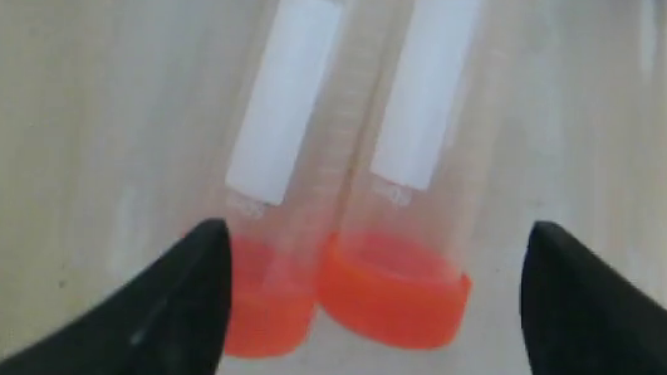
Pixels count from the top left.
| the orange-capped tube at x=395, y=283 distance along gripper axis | 1 cm |
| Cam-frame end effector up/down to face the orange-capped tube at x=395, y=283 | down |
